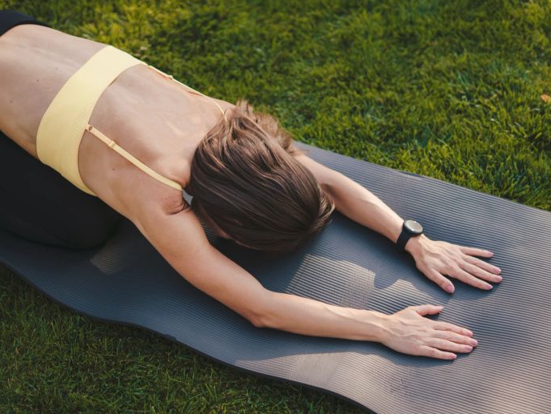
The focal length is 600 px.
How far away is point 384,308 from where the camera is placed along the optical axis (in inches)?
110

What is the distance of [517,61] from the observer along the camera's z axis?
3916mm

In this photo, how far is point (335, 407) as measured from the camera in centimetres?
259

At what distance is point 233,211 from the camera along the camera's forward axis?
243cm

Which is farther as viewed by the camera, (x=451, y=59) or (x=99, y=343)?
(x=451, y=59)

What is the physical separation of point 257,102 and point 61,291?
1.79 meters

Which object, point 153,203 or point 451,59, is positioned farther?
point 451,59

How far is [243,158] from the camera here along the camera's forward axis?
2.43m

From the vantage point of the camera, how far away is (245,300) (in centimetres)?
257

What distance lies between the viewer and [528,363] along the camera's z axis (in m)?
2.56

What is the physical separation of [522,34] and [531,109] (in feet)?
2.13

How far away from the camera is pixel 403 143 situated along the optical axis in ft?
12.0

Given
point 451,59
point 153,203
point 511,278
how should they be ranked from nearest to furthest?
point 153,203 < point 511,278 < point 451,59

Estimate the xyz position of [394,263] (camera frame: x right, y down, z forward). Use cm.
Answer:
(59, 28, 295)

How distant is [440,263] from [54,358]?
1873 millimetres

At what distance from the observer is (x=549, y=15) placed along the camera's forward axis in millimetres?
4051

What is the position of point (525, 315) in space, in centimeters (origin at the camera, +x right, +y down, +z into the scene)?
(113, 49, 271)

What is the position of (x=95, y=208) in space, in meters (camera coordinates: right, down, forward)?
(-0.88, 0.01, 2.91)

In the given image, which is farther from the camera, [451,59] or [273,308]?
[451,59]

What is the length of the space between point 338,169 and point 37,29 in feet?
5.55

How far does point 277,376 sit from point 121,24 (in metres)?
2.87

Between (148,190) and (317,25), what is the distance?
2.35m

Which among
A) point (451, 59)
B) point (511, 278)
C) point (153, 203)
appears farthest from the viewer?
point (451, 59)
